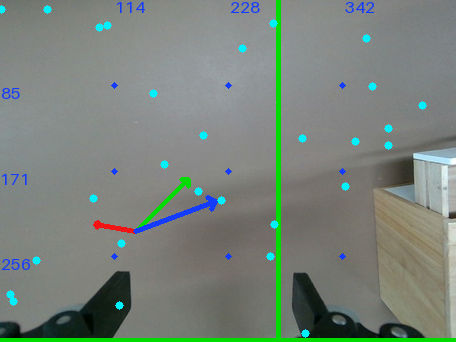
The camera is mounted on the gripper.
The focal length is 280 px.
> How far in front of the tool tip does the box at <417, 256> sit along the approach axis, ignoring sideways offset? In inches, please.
11.0
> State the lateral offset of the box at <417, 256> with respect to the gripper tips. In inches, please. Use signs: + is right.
12.5
